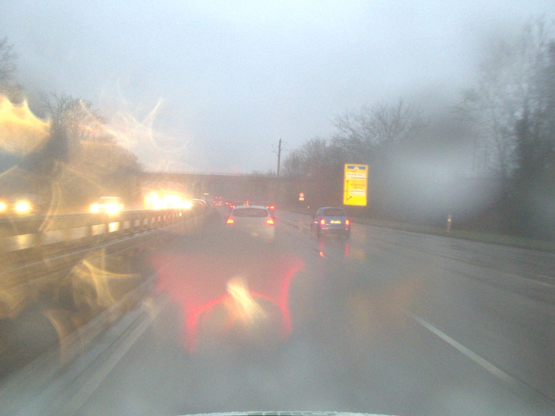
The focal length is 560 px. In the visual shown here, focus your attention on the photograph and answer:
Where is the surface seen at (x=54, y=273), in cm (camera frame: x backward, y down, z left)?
(-755, 85, 304)

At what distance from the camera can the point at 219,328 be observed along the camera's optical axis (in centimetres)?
709

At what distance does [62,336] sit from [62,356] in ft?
2.21

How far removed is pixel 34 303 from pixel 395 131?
55245 mm

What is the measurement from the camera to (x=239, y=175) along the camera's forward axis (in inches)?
704

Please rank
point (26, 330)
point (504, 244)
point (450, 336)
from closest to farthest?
point (26, 330) < point (450, 336) < point (504, 244)

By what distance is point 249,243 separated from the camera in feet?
58.5

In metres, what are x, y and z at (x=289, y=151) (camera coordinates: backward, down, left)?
(-61.07, -5.85, -1.32)

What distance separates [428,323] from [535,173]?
28355 millimetres

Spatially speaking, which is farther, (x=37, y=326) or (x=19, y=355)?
(x=37, y=326)

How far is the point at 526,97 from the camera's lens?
110 feet

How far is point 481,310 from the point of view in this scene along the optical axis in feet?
28.1

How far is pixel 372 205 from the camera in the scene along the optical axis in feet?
199

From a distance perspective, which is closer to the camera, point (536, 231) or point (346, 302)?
point (536, 231)

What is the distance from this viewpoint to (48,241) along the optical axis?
8.12 metres

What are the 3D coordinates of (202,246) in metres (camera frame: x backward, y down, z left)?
(-17.68, 1.16, 2.39)

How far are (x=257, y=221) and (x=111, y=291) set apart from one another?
912 centimetres

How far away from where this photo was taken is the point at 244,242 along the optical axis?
17771mm

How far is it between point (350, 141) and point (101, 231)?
5053 cm

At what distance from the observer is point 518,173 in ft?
109

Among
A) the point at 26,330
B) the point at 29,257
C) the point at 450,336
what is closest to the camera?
the point at 26,330

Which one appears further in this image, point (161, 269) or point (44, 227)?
point (161, 269)

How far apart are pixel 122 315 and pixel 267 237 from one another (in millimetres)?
10465
